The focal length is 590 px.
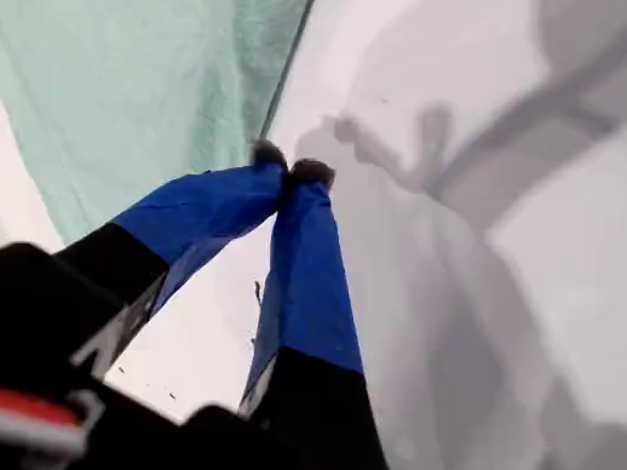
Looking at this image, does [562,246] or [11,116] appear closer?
[562,246]

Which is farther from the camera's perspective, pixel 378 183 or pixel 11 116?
pixel 11 116

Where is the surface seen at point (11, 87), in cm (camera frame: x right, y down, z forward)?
(-16.3, -8.0, 31.5)

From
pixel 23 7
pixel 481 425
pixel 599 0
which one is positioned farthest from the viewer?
pixel 23 7

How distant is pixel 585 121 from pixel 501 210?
0.03 m

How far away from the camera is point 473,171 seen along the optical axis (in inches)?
6.45

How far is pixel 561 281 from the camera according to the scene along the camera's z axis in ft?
0.52

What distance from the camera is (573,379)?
0.16m

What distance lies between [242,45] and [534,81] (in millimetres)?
94

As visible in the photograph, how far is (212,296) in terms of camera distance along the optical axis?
25.0cm

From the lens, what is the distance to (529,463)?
6.94 inches

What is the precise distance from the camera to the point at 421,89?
167mm

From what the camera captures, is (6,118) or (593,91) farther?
(6,118)

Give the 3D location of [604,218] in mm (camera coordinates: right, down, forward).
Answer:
(69, -4, 146)

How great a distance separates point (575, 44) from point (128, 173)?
0.19 meters

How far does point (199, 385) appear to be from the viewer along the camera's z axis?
27.4cm

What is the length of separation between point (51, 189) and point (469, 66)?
24.4 centimetres

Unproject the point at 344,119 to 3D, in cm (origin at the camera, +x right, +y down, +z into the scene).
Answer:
(1.0, -3.6, 18.6)

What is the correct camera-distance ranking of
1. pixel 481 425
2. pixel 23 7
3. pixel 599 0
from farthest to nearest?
1. pixel 23 7
2. pixel 481 425
3. pixel 599 0

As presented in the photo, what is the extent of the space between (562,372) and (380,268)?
59 millimetres

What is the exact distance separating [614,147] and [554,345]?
54 mm

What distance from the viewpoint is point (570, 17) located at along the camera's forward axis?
0.14 m

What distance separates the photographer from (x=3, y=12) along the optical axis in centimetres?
30.0
